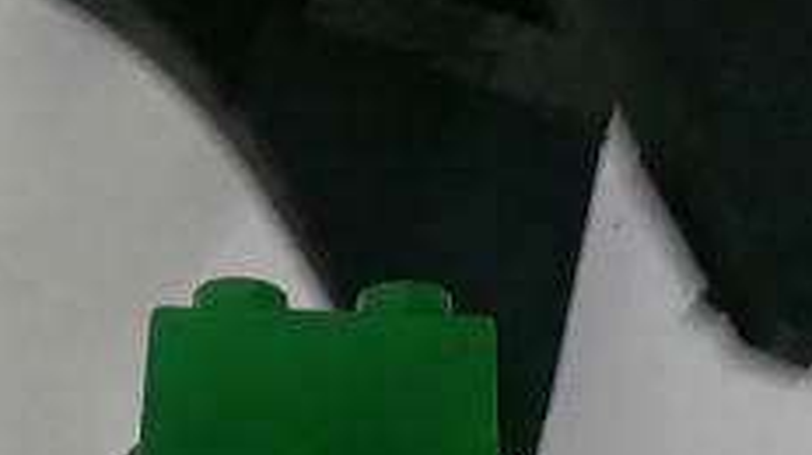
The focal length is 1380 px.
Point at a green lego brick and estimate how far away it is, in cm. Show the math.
Position in the image: (288, 411)
Endpoints: (143, 394), (493, 405)
Size in pixels = sqrt((493 - 143)**2 + (405 - 394)**2) = 350 px
Real size ~ 3.1 cm
Depth = focal length * real size / size in pixels = 1380 * 3.1 / 350 = 12.2 cm
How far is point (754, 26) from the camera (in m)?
0.104
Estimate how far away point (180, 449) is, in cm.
12.1
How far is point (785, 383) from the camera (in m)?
0.429
